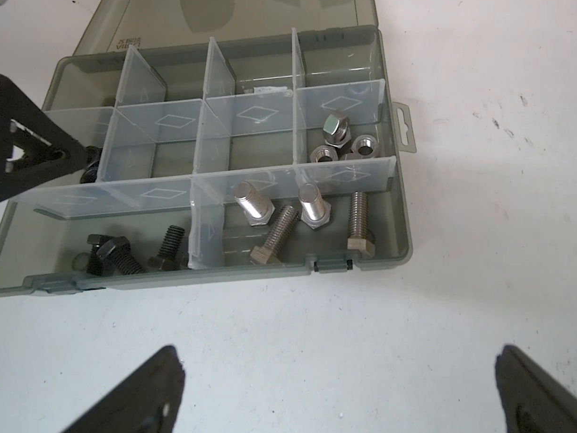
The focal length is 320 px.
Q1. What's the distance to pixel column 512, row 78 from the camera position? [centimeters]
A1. 27.4 centimetres

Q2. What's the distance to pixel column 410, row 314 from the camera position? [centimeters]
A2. 23.3 centimetres

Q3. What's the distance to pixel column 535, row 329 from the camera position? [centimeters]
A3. 21.2 centimetres

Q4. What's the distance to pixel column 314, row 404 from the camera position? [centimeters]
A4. 23.0 centimetres

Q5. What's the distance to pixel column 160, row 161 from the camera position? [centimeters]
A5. 31.7 centimetres

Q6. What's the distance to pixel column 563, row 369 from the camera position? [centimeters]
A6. 20.1 centimetres

